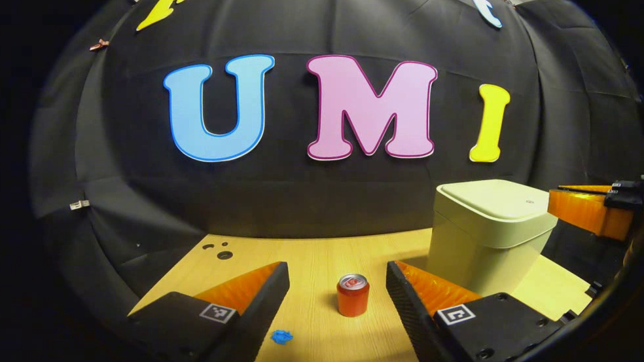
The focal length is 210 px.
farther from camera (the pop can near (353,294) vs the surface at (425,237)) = the surface at (425,237)
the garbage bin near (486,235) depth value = 19.3 cm
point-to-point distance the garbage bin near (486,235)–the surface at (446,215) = 10.8 cm
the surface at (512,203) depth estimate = 19.6 cm
